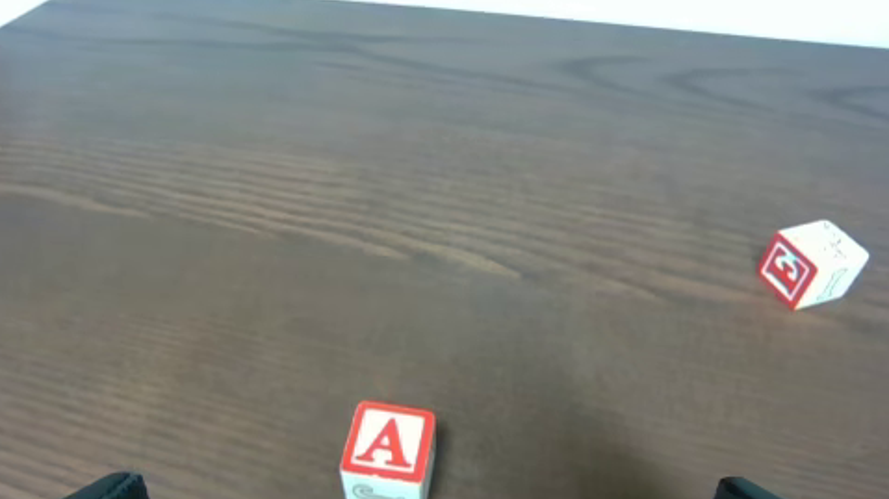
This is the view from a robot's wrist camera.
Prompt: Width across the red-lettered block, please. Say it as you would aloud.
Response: four centimetres

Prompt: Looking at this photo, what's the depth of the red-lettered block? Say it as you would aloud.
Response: twenty-eight centimetres

